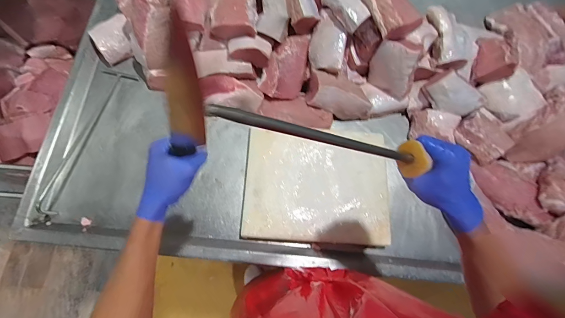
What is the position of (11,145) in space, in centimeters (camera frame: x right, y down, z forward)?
(-99.7, -5.1, 111.4)

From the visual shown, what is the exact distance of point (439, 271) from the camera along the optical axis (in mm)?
711

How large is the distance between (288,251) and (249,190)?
0.172 meters

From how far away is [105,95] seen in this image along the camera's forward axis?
804 mm

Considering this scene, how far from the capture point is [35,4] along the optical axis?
4.292ft

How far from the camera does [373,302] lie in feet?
1.185

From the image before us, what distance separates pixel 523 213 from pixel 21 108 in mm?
1695

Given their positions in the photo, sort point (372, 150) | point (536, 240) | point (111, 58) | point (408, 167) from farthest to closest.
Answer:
point (111, 58)
point (536, 240)
point (408, 167)
point (372, 150)

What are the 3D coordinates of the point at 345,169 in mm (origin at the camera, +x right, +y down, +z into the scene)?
(158, 26, 760)

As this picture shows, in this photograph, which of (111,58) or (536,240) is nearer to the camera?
(536,240)

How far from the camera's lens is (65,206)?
0.716 metres

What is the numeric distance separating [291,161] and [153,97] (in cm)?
41.2

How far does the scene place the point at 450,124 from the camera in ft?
2.576

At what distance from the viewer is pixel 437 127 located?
798 millimetres

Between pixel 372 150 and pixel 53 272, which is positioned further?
pixel 53 272

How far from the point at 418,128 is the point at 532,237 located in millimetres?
365

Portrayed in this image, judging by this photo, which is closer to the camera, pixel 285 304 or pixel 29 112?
pixel 285 304

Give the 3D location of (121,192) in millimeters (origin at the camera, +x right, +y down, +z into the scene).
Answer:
(-399, 82, 750)

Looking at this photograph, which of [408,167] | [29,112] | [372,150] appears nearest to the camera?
[372,150]

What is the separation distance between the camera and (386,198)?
752mm

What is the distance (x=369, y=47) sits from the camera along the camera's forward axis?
79.1 centimetres

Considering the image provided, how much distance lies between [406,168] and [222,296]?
1153 mm

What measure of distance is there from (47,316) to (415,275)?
4.991 ft
